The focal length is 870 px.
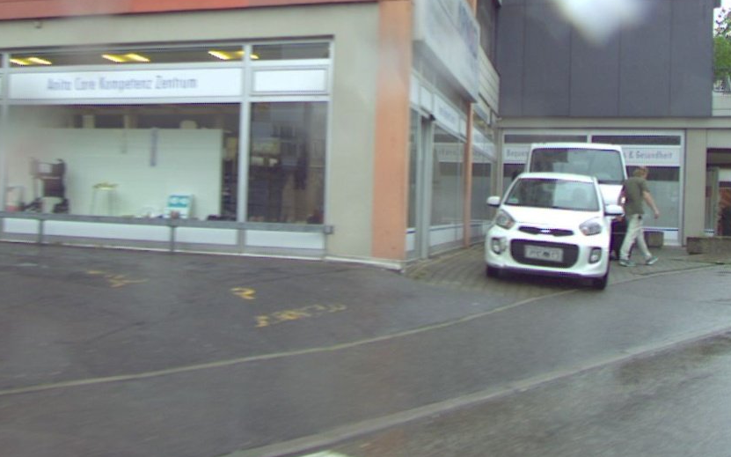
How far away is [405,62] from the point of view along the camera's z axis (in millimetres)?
11328

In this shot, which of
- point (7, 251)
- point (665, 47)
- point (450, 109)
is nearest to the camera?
point (7, 251)

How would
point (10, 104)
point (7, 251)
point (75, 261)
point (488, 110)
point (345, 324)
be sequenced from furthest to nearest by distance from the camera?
point (488, 110) → point (10, 104) → point (7, 251) → point (75, 261) → point (345, 324)

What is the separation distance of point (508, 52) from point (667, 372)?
937 centimetres

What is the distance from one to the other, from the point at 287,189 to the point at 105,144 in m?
3.95

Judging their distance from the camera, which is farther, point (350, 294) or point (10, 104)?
point (10, 104)

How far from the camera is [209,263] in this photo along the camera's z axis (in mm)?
10676

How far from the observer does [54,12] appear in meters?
12.4

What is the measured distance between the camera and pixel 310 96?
11.7 meters

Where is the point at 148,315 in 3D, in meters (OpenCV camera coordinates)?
(-2.04, 0.79, 8.04)

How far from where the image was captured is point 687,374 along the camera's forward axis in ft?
81.7

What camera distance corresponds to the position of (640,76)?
2467cm

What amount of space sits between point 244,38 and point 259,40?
0.24 metres

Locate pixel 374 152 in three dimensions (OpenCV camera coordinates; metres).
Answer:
(0.09, -0.95, 11.45)

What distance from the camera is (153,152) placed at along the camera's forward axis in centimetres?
1313

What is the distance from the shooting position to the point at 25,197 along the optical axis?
13752 millimetres

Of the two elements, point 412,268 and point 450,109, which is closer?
point 412,268

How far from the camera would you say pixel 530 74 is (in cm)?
2532

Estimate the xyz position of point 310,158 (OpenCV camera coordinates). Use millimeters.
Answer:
(-804, -960, 12598)

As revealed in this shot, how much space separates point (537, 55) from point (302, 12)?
14895 mm

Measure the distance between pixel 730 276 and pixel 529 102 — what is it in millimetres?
11912

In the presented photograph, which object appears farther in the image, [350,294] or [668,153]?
[668,153]

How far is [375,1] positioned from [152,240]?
14.7ft
